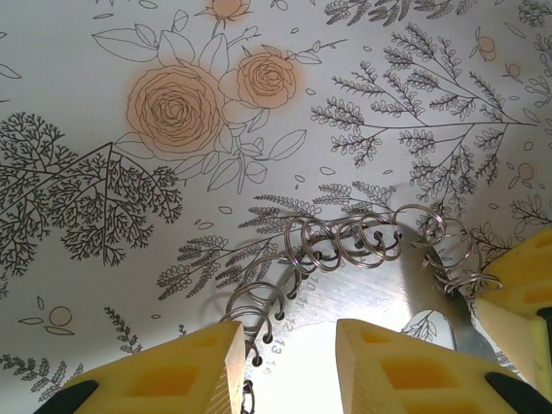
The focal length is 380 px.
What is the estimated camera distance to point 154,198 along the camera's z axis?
0.152m

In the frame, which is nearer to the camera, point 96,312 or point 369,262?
point 96,312

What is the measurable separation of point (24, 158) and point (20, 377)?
0.079 meters

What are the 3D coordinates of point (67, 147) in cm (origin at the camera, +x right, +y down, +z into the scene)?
(-8.1, -2.3, 14.8)

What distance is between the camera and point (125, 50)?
0.156 metres

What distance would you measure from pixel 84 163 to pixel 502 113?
0.652ft

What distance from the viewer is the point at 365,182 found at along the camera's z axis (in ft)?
0.560

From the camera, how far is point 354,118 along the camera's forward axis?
0.569 feet

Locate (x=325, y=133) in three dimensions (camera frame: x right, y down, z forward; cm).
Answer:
(2.2, -3.3, 17.0)

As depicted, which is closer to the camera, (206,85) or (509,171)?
(206,85)

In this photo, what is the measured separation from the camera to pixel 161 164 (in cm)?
15.4

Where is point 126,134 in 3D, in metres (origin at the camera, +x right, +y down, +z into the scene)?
(-0.060, -0.029, 0.152)

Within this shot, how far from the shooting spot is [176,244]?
15.2 centimetres

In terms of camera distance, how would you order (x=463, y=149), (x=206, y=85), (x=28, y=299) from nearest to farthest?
1. (x=28, y=299)
2. (x=206, y=85)
3. (x=463, y=149)

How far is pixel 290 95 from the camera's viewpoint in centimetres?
16.8

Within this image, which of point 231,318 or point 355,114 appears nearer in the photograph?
point 231,318

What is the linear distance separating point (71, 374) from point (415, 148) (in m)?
0.171

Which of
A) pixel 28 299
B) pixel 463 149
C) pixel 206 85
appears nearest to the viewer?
pixel 28 299

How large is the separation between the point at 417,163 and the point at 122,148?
131mm

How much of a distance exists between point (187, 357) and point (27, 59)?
0.140 m

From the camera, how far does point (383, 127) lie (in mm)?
176

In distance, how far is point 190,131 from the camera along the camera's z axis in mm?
158

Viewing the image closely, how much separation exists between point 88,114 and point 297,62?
0.091 meters
